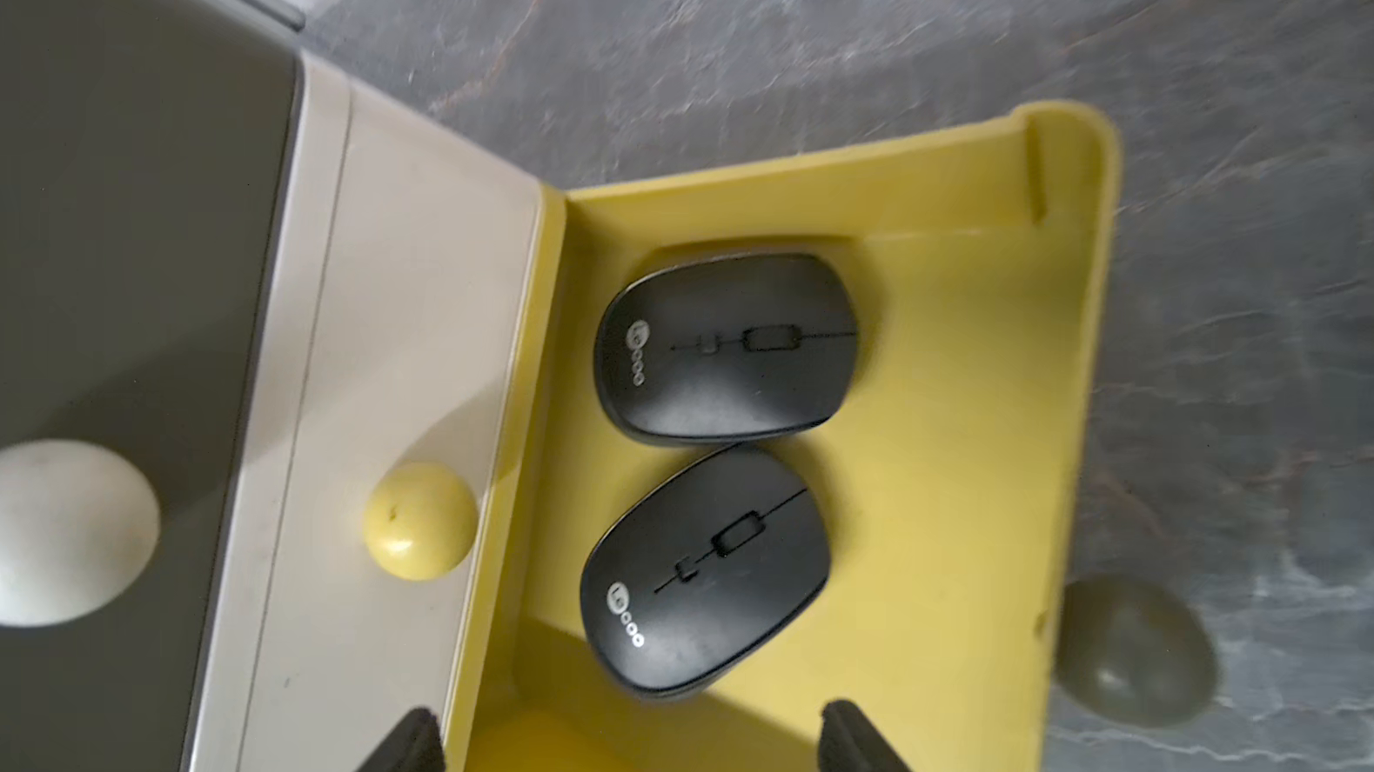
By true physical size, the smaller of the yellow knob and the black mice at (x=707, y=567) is the yellow knob.
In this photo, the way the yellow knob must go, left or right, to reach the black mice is right.
